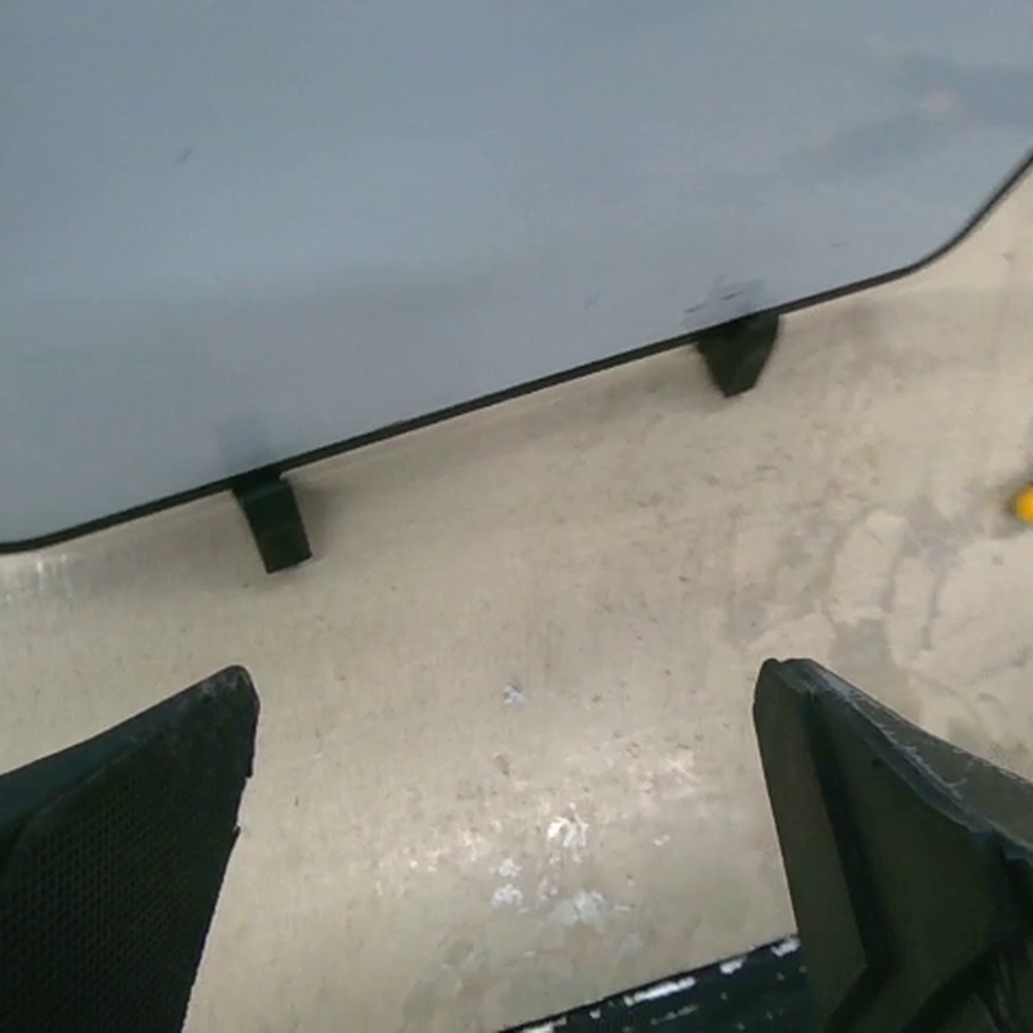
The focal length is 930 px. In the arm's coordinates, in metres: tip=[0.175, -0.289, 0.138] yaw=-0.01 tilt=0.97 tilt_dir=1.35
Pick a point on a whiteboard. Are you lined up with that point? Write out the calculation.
Whiteboard: at (110, 246)
Where the gripper would land if lowered vertically: (409, 649)
Offset right in the image ≈ -0.065 m
Offset up in the image ≈ 0.065 m
Image right, in the arm's axes = (cos(yaw), sin(yaw)) = (cos(-0.01), sin(-0.01)) = (1.000, -0.010)
Image up, in the arm's axes = (-sin(yaw), cos(yaw)) = (0.010, 1.000)
Move = offset right × image right + offset up × image up = -0.065 × (1.000, -0.010) + 0.065 × (0.010, 1.000) = (-0.064, 0.066) m
Goal = tip + move = (0.175, -0.289) + (-0.064, 0.066) = (0.111, -0.223) m
Distance to move = √((-0.064)² + 0.066²) = 0.092 m
Lined up (within 0.02 m)? 0.092 ≥ 0.02, so no
